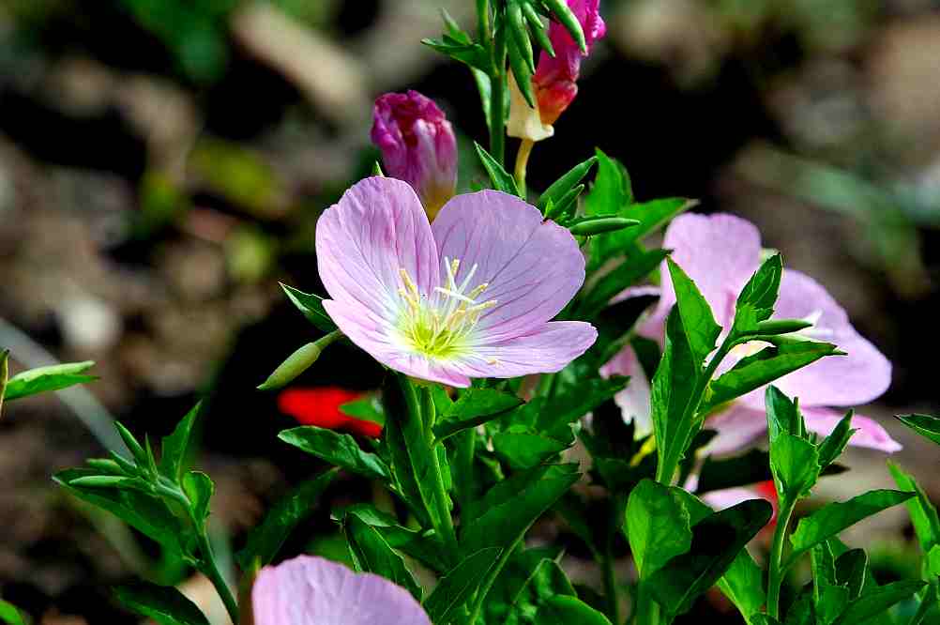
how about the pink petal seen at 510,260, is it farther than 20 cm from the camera yes
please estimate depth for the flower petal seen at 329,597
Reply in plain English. The distance from the camera to the flower petal seen at 329,597 is 30 cm.
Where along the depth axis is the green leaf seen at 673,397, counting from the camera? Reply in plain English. The distance from the camera to the green leaf seen at 673,397 is 34 cm.
